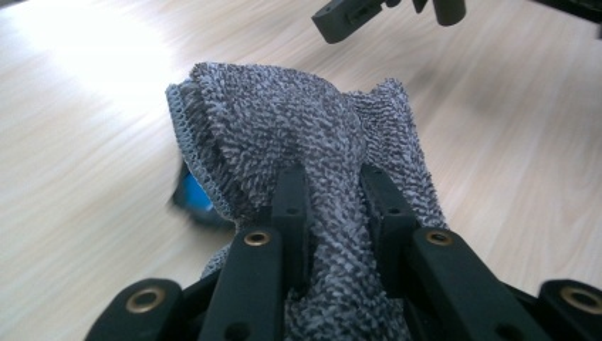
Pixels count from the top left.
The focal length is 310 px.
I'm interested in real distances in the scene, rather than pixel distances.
Input: I'd like to know the distance between the point at x=246, y=130 and the point at x=223, y=16. Tell me briefly.
Output: ~30.4 centimetres
Input: Does the point at x=246, y=130 lie beyond 4.3 centimetres of the camera? Yes or no?
Output: Yes.
Input: Is the separation between the point at x=317, y=223 and the camera under 3 centimetres? Yes or no?
Output: No.
Input: Say how much deeper the point at x=562, y=144 sits than the point at x=168, y=203. Tell me briefly.
Output: 6.1 centimetres farther.
Input: Is it the point at x=537, y=23 or the point at x=112, y=122 that's closer to the camera? Tell me briefly.
Output: Should be the point at x=112, y=122.
Input: how far is the point at x=537, y=23 from the point at x=562, y=144 in real life
Tell me briefly.
Output: roughly 21.1 centimetres
Input: Checking: how far is the point at x=317, y=223 from the point at x=168, y=203? Tell me briefly.
Output: About 16.2 centimetres apart.
